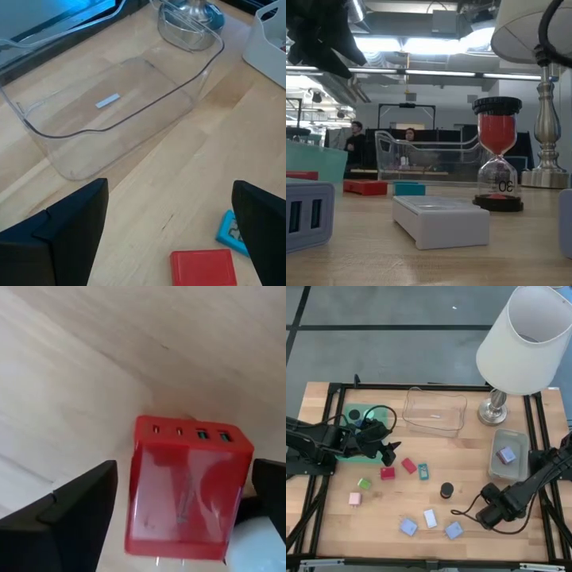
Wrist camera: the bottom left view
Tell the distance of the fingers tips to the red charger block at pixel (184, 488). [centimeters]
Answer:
1.3 centimeters
